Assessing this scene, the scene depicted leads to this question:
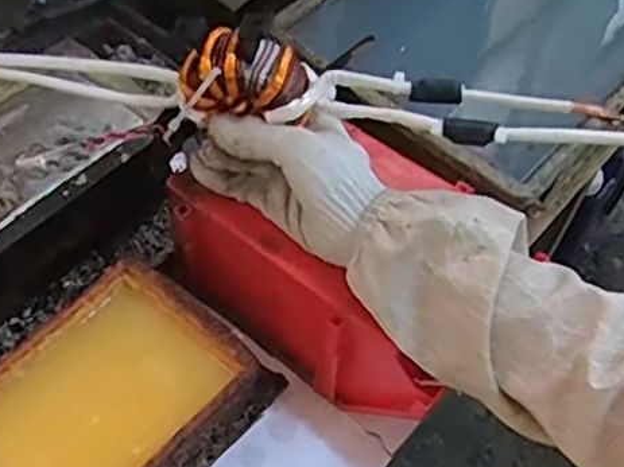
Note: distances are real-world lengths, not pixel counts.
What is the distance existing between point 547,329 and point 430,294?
2.71 inches

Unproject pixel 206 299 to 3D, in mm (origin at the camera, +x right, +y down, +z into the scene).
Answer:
(-84, 53, 614)

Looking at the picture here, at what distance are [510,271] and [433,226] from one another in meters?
0.053

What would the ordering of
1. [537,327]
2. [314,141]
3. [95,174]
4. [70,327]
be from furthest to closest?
[95,174] → [70,327] → [314,141] → [537,327]

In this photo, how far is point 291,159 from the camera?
1.549ft

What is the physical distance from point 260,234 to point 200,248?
0.062 m

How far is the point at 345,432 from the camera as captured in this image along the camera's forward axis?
21.79 inches

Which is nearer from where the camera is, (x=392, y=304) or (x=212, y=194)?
(x=392, y=304)

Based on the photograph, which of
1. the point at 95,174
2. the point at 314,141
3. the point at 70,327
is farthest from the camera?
the point at 95,174

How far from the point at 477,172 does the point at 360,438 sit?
0.233m

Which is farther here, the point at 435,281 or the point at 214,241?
the point at 214,241

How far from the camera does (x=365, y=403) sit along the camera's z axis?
1.787ft

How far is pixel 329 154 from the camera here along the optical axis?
1.541 ft

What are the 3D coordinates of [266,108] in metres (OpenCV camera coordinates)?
(-0.028, -0.077, 0.480)

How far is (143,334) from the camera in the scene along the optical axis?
0.525m

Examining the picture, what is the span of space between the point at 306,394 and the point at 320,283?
113 millimetres

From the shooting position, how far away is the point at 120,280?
55.1cm

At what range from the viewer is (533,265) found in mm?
446

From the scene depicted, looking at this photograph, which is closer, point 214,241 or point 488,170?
point 214,241

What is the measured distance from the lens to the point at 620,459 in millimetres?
411

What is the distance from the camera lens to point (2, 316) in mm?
584

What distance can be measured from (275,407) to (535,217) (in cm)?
31.4

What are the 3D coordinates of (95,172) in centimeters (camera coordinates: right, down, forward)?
(-16.5, -4.6, 58.6)
